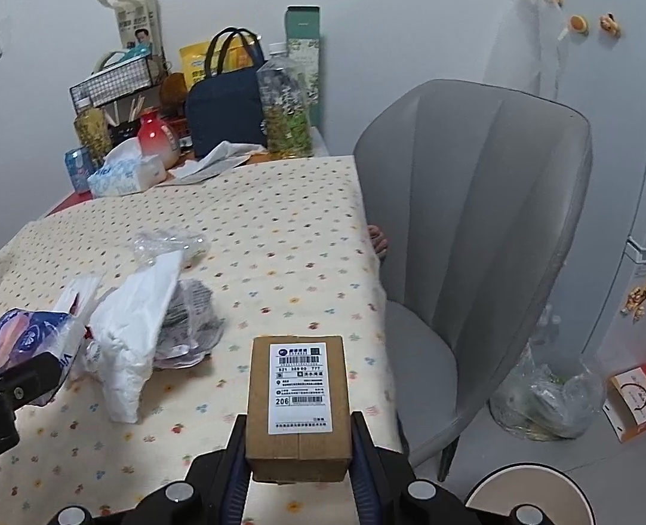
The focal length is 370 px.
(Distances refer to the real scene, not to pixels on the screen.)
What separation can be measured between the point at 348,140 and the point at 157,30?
2.200 ft

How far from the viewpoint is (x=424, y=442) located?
1.581 ft

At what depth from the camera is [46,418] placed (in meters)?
0.205

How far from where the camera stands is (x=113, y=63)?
0.823 metres

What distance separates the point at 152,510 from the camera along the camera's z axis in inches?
2.29

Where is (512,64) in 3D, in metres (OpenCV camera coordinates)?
(0.591, -0.647, 0.918)

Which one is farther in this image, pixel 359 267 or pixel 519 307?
pixel 519 307

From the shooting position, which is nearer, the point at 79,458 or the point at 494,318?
the point at 79,458

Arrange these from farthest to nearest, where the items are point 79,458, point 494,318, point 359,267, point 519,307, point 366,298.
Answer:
1. point 494,318
2. point 519,307
3. point 359,267
4. point 366,298
5. point 79,458

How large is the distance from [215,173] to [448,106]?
442 millimetres

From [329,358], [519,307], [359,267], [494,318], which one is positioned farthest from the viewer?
[494,318]

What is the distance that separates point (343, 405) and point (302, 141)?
628 millimetres

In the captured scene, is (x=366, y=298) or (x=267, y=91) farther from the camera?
(x=267, y=91)

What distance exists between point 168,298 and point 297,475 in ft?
0.504

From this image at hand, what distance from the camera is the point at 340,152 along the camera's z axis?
110.1cm

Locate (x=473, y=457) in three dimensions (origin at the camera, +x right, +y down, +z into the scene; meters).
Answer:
(0.432, 0.516, 0.850)

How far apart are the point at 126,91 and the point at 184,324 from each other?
2.948 ft

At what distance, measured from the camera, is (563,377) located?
0.793 meters

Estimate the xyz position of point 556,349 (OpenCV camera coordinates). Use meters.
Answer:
(0.720, 0.230, 0.937)

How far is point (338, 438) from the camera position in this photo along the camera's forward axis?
9.6 centimetres

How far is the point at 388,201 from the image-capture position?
70.2cm

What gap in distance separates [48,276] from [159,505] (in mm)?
482

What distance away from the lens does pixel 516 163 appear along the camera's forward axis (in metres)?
0.482
